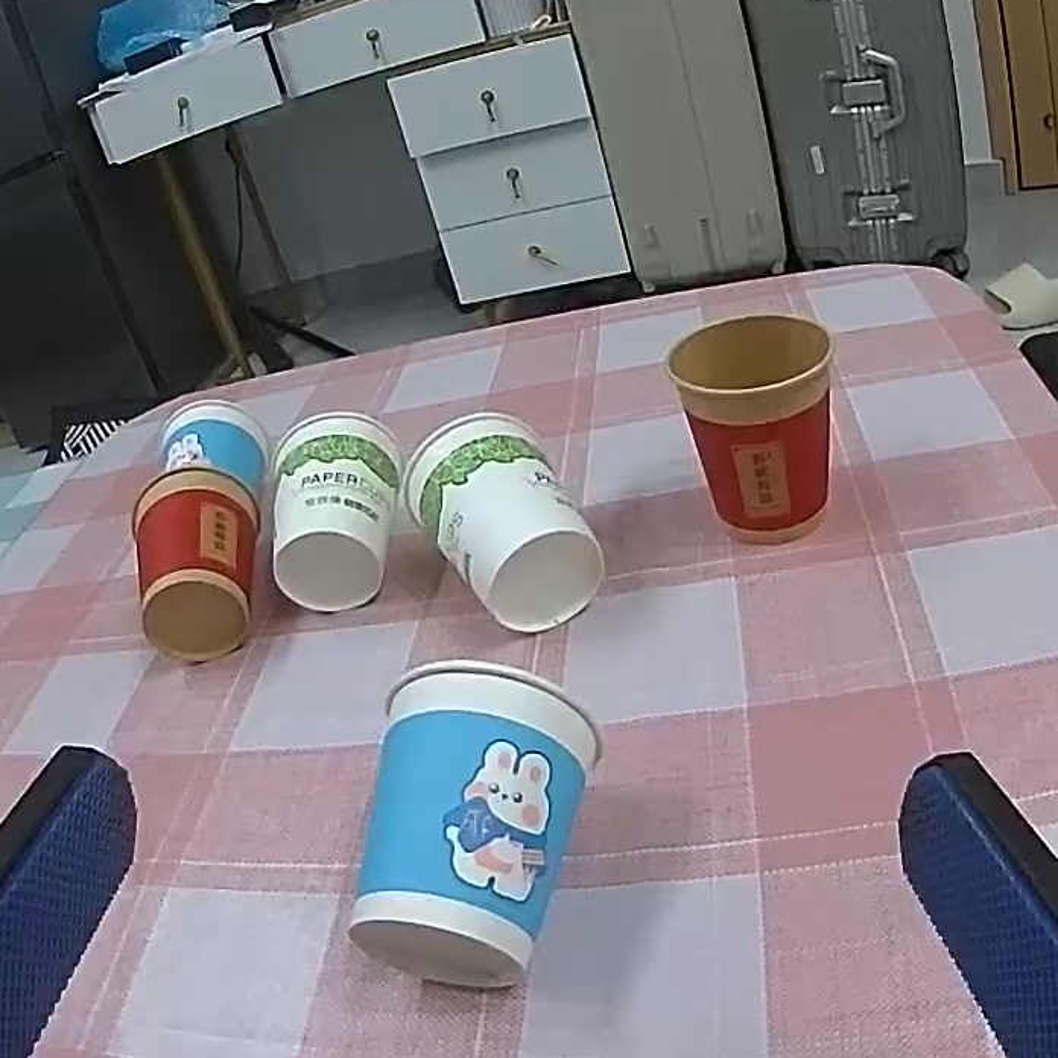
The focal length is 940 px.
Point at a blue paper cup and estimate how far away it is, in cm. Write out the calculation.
Position in the image: (487, 754)
Opposite edges: (376, 791), (565, 854)
Apparent span = √((565 − 376)² + (854 − 791)²) = 199 px
Actual span ≈ 5.9 cm
Depth = focal length × actual span / apparent span = 940 × 5.9 / 199 = 27.9 cm
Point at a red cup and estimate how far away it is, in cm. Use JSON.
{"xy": [190, 520], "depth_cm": 45.0}
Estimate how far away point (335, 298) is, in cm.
233.4
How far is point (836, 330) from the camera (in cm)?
56.5
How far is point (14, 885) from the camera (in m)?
0.08
